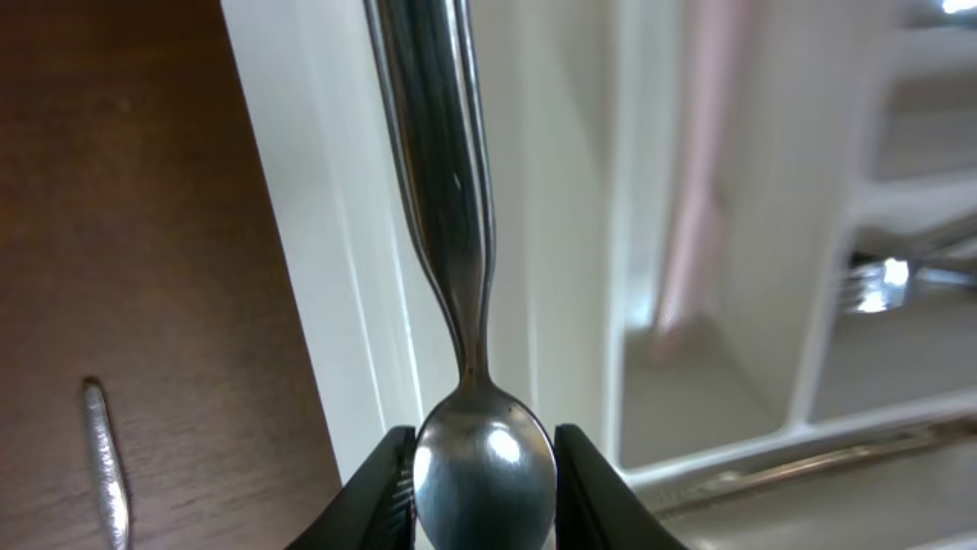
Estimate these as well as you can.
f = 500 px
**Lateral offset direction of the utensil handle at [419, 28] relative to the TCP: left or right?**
Left.

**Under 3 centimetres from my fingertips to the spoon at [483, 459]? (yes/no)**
Yes.

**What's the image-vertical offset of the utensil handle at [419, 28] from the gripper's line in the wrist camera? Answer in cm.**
7.3 centimetres up.

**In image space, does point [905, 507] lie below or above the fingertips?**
Below.

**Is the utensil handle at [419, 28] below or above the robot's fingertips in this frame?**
Above.

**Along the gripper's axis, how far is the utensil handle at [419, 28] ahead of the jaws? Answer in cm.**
Roughly 1.4 centimetres.

